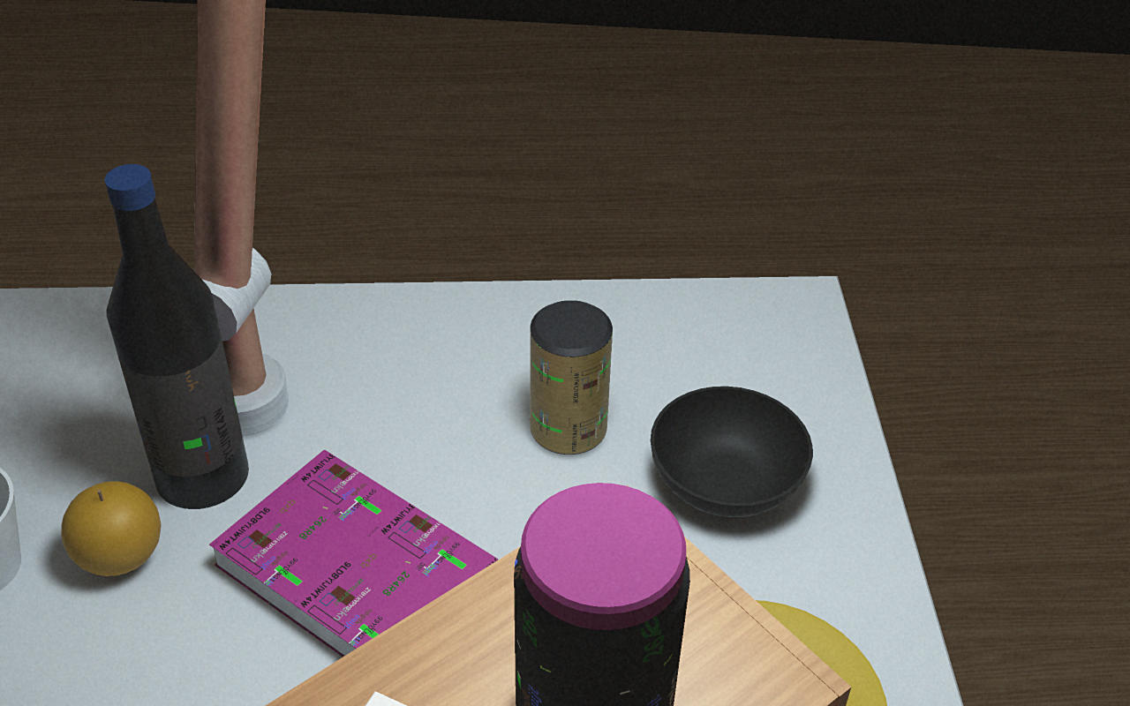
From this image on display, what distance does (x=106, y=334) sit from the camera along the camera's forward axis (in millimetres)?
1239

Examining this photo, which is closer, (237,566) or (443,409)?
(237,566)

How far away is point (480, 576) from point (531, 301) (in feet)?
1.96

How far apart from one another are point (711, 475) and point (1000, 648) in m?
1.10

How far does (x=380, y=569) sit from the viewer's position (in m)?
1.02

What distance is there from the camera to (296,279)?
2613mm

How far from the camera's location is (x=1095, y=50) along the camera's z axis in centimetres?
327.2

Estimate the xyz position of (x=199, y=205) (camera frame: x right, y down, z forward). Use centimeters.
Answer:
(-27.0, -10.9, 100.1)

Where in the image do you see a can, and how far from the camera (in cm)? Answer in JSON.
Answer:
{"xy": [569, 376], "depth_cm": 107.3}

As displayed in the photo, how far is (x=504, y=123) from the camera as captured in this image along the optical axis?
9.877 ft

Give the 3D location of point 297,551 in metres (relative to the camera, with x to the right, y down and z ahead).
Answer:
(-0.203, 0.151, 1.030)

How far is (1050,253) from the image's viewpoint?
2.71 meters

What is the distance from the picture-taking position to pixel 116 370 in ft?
3.96

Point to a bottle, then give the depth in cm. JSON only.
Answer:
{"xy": [171, 356], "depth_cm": 97.7}

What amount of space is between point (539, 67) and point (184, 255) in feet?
3.25

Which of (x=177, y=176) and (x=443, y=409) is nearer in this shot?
(x=443, y=409)

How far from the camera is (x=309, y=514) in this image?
41.57 inches

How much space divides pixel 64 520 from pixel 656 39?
8.239 feet

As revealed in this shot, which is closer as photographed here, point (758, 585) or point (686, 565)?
point (686, 565)
